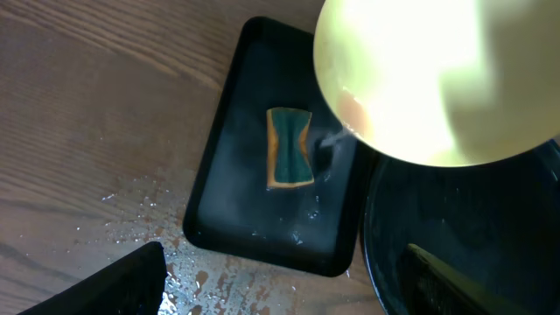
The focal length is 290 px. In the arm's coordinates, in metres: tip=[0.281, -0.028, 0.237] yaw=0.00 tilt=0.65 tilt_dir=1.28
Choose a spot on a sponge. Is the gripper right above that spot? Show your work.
Sponge: at (289, 171)
Spot straight below the gripper: (236, 220)
Gap right in the picture: about 0.055 m
Gap up in the picture: about 0.056 m
Picture right, in the arm's axes = (cos(yaw), sin(yaw)) = (cos(0.00), sin(0.00)) = (1.000, 0.000)
Picture up, in the arm's axes = (-sin(yaw), cos(yaw)) = (0.000, 1.000)
Move = gap right * picture right + gap up * picture up = 0.055 * (1.000, 0.000) + 0.056 * (0.000, 1.000) = (0.055, 0.056) m
Target = tip + move = (0.281, -0.028) + (0.055, 0.056) = (0.336, 0.028) m
Length of the move = sqrt(0.055^2 + 0.056^2) = 0.078 m
Lined up (within 0.02 m)? 0.078 >= 0.02, so no
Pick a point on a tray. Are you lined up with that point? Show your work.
Tray: at (289, 227)
Spot straight below the gripper: (236, 220)
Gap right in the picture: about 0.063 m
Gap up in the picture: about -0.009 m
Picture right, in the arm's axes = (cos(yaw), sin(yaw)) = (cos(0.00), sin(0.00)) = (1.000, 0.000)
Picture up, in the arm's axes = (-sin(yaw), cos(yaw)) = (0.000, 1.000)
Move = gap right * picture right + gap up * picture up = 0.063 * (1.000, 0.000) + (-0.009) * (0.000, 1.000) = (0.063, -0.009) m
Target = tip + move = (0.281, -0.028) + (0.063, -0.009) = (0.344, -0.037) m
Length of the move = sqrt(0.063^2 + (-0.009)^2) = 0.064 m
Lined up (within 0.02 m)? 0.064 >= 0.02, so no
